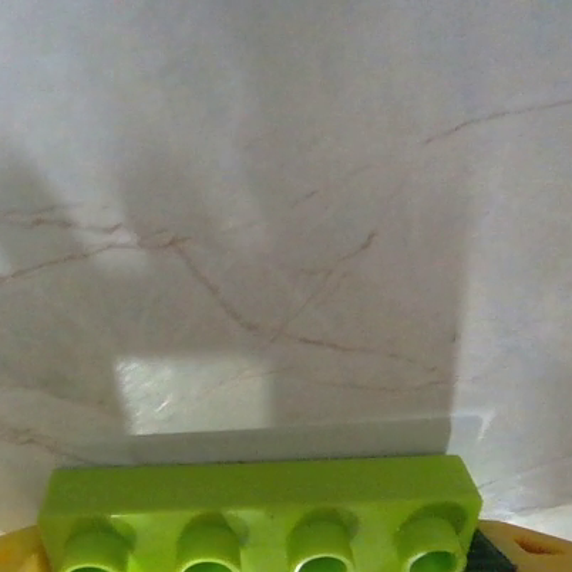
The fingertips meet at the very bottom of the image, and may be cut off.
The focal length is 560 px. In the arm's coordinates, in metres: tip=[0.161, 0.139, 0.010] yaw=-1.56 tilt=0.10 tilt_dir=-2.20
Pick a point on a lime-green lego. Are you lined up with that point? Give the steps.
Lime-green lego: pixel (261, 491)
Spot straight below the gripper: (264, 554)
Gap right in the picture ≈ -0.001 m
Gap up in the picture ≈ 0.018 m
Picture right, in the arm's axes = (cos(yaw), sin(yaw)) = (cos(-1.56), sin(-1.56)) = (0.011, -1.000)
Picture up, in the arm's axes = (-sin(yaw), cos(yaw)) = (1.000, 0.011)
Move = gap right × picture right + gap up × picture up = -0.001 × (0.011, -1.000) + 0.018 × (1.000, 0.011) = (0.018, 0.001) m
New position = tip + move = (0.161, 0.139) + (0.018, 0.001) = (0.179, 0.140) m
Distance to move = √(0.018² + 0.001²) = 0.018 m
Lined up (within 0.02 m)? 0.018 < 0.02, so yes
